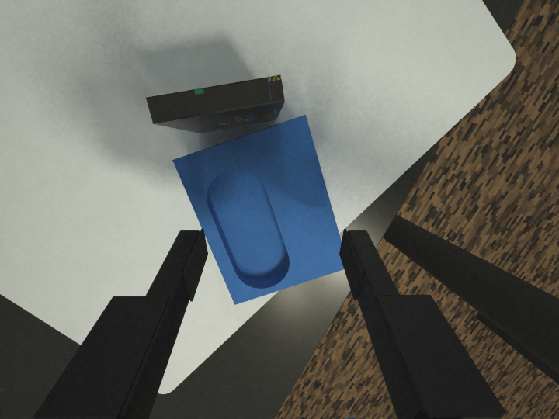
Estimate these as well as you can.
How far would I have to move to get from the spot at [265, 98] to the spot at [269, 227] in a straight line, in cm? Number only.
10

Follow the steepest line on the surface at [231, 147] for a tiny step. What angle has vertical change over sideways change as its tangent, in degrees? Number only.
0

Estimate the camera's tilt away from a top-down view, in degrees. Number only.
14

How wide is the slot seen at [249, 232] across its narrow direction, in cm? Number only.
4

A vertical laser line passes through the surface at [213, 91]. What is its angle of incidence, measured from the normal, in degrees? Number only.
1

